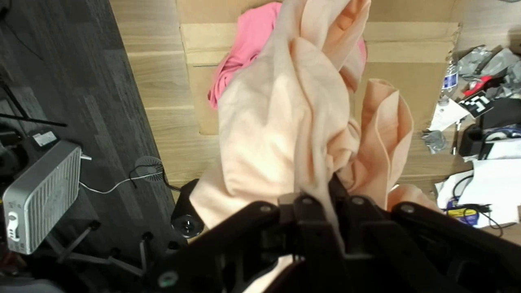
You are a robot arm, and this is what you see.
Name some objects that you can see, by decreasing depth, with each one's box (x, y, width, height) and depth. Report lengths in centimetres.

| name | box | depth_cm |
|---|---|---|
| gray metal heater | [3, 141, 79, 113] | 168.6 |
| white paper sheet | [435, 170, 84, 58] | 105.6 |
| white paper sheet | [459, 159, 62, 47] | 95.5 |
| white paper sheet | [428, 99, 41, 32] | 85.3 |
| plastic water bottle | [438, 55, 21, 51] | 74.9 |
| cardboard sheet | [177, 0, 288, 135] | 50.2 |
| pink cloth | [208, 2, 159, 107] | 49.0 |

